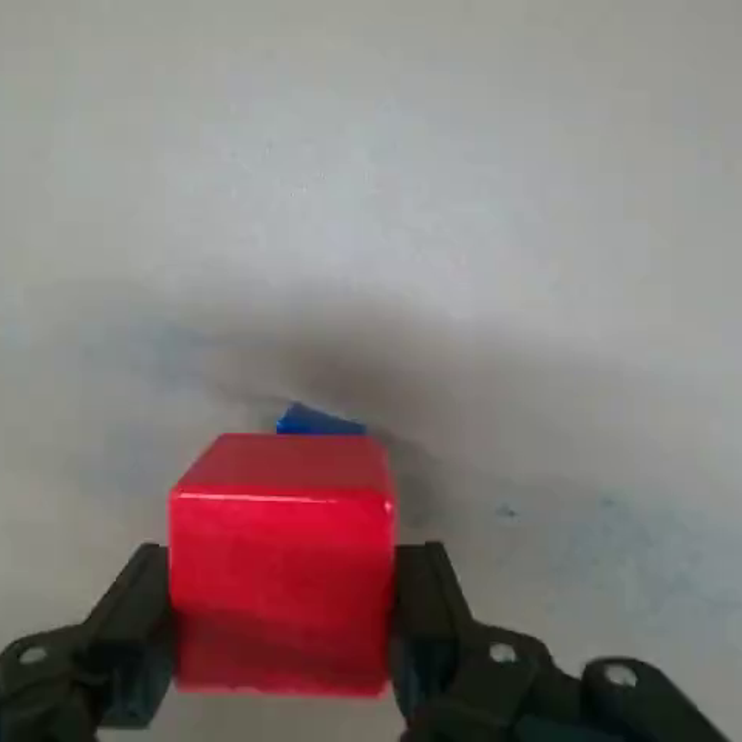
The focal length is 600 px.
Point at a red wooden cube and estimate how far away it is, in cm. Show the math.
Location: (280, 560)
Edges: (170, 561), (393, 566)
Apparent span = sqrt((393 - 170)^2 + (566 - 561)^2) = 223 px
True span ≈ 4.4 cm
Depth = focal length * true span / apparent span = 600 * 4.4 / 223 = 11.8 cm
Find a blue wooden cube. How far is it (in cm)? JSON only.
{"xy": [317, 422], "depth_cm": 22.5}
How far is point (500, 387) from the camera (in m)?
0.229
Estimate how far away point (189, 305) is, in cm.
23.0
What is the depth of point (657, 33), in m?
0.209
